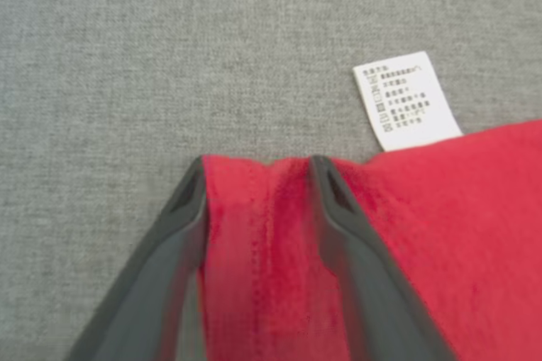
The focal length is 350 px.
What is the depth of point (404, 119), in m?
0.106
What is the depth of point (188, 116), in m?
0.104
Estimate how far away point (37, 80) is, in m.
0.105
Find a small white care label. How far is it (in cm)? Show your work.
Pixel: (407, 99)
Opposite edges: (392, 57), (422, 145)
Size in pixels = √((422 - 392)² + (145 - 57)²) = 93 px
Real size ≈ 2.9 cm
Distance = focal length · real size / size in pixels = 350 · 2.9 / 93 = 10.9 cm
